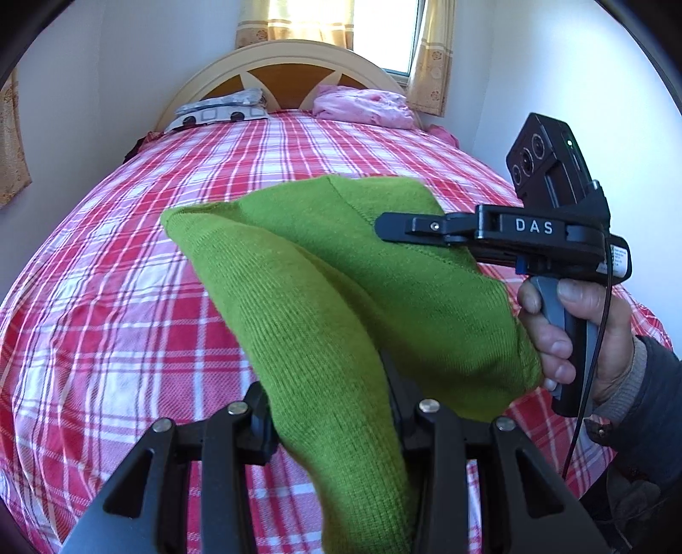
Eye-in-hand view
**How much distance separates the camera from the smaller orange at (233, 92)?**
smaller orange not visible

